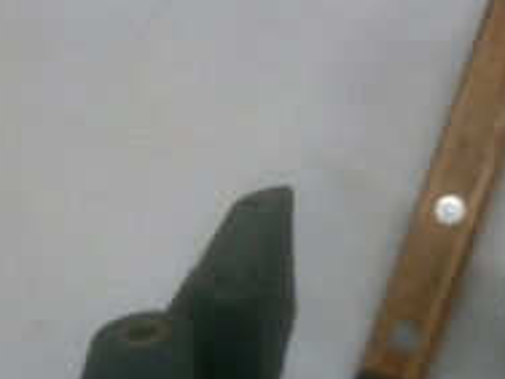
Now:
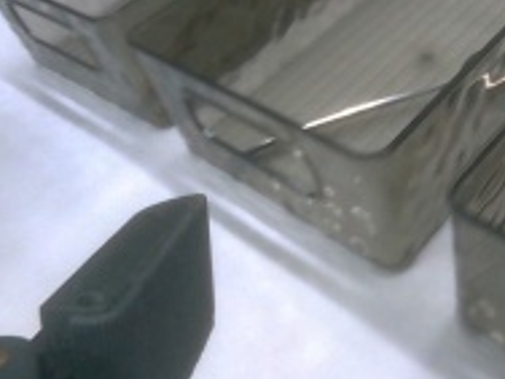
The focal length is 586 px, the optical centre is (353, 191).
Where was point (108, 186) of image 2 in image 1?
out of view
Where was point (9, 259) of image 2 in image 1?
out of view
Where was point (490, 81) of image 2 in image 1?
out of view
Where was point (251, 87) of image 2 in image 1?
out of view
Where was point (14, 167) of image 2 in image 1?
out of view
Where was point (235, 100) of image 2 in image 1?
out of view
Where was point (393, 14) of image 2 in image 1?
out of view
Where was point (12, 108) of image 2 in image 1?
out of view
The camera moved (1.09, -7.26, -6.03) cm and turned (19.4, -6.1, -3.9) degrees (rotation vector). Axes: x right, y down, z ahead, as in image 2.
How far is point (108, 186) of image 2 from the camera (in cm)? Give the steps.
In image 1: out of view, so can't triangulate
Depth ≈ 32.0 cm
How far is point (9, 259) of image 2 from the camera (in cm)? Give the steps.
In image 1: out of view, so can't triangulate
Depth ≈ 29.6 cm
